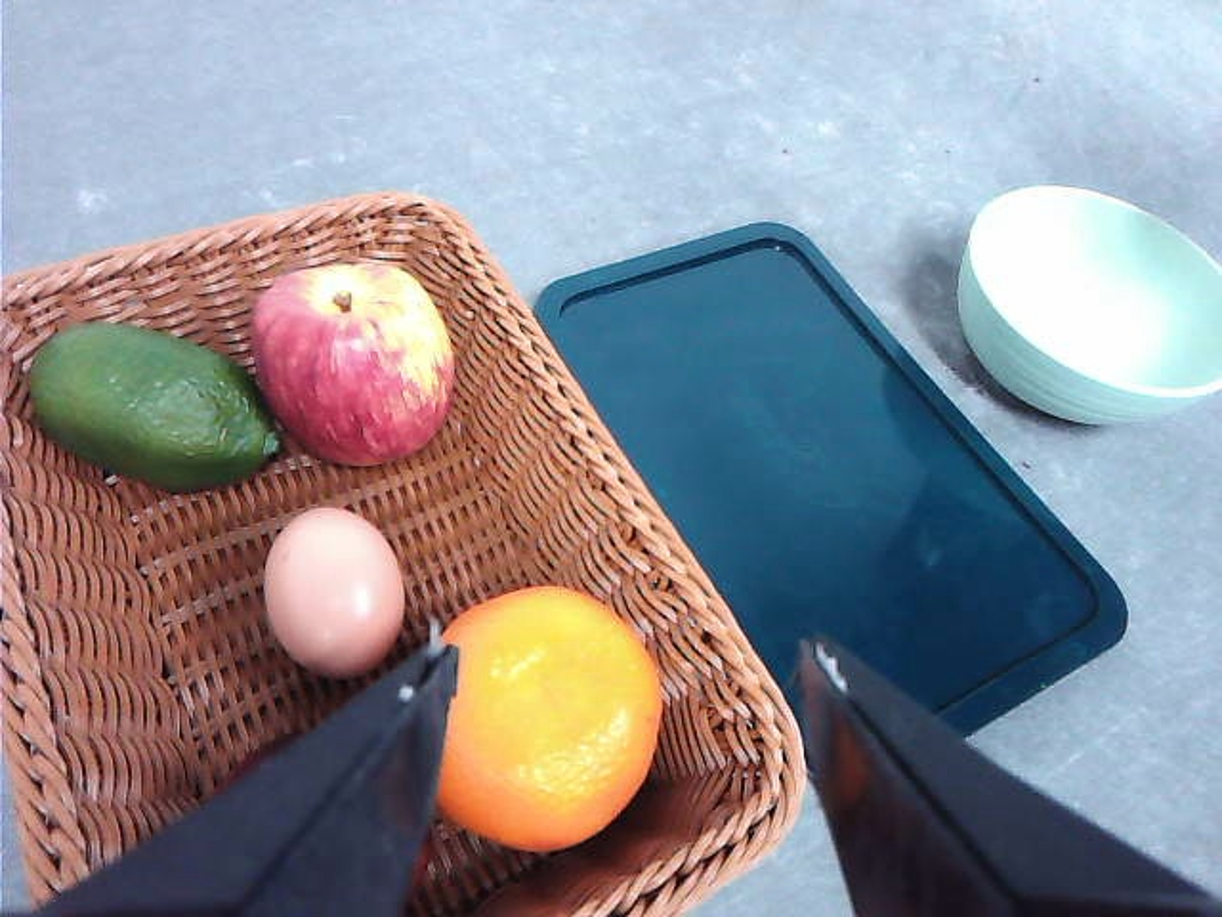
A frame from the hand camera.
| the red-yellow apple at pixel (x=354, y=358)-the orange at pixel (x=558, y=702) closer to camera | The orange |
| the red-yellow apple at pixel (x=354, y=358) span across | 7 cm |
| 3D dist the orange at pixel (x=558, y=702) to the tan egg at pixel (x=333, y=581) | 9 cm |
